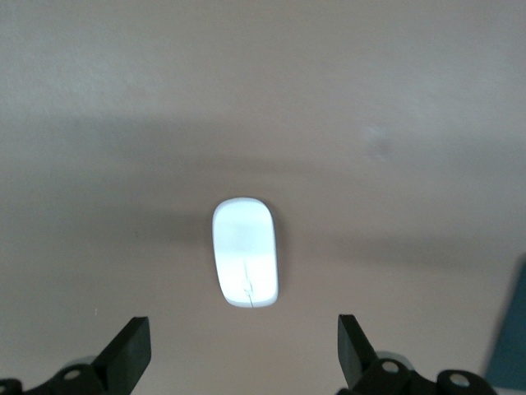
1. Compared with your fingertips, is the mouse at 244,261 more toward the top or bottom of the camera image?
top
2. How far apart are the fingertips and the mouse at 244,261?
15.3 centimeters
